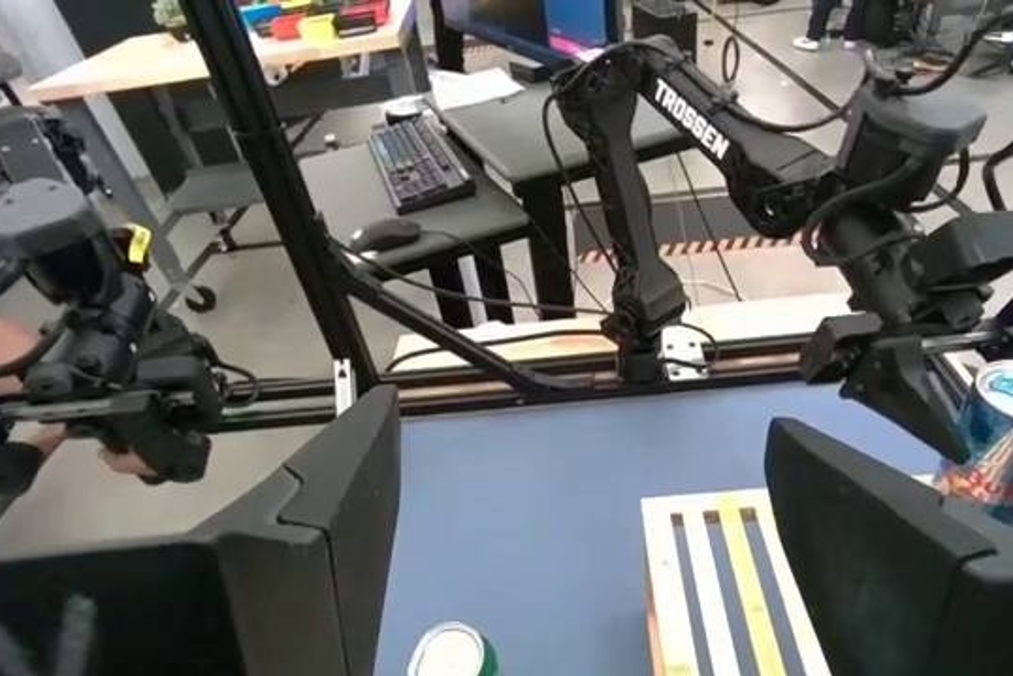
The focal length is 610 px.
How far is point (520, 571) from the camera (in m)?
0.609
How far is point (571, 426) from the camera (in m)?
0.756
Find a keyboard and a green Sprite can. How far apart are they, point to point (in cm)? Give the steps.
Keyboard: pixel (426, 177), depth ≈ 118.0 cm
Green Sprite can: pixel (456, 652), depth ≈ 42.8 cm
Difference in the image plane ≈ 56.6 cm
Depth difference = 118.0 − 42.8 = 75.2 cm
Total distance = √(difference in the image plane² + depth difference²) = √(56.6² + 75.2²) = 94.1 cm
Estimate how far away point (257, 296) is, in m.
2.629
